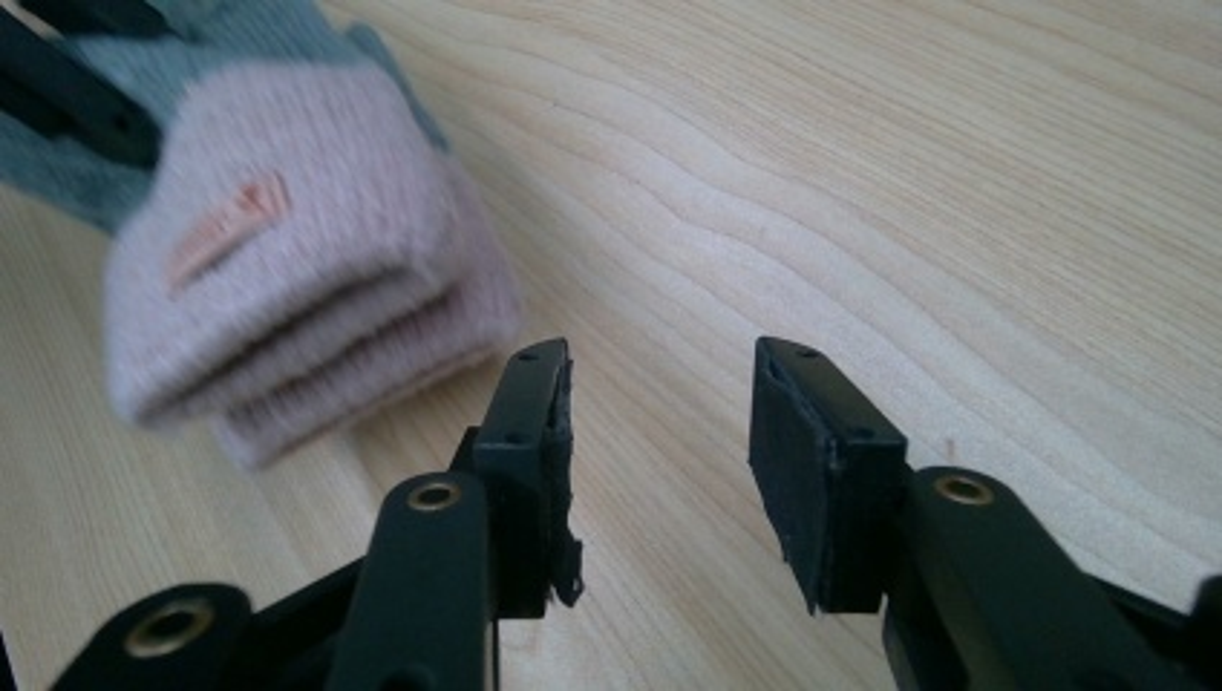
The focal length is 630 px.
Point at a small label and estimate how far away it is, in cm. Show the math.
Location: (252, 208)
Opposite edges: (167, 268), (283, 187)
Apparent size = √((283 − 167)² + (268 − 187)²) = 141 px
Actual size ≈ 2.8 cm
Distance from the camera = focal length × actual size ÷ apparent size = 630 × 2.8 ÷ 141 = 12.5 cm
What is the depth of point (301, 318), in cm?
12.5
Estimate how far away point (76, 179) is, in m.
0.140
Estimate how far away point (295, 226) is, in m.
0.120
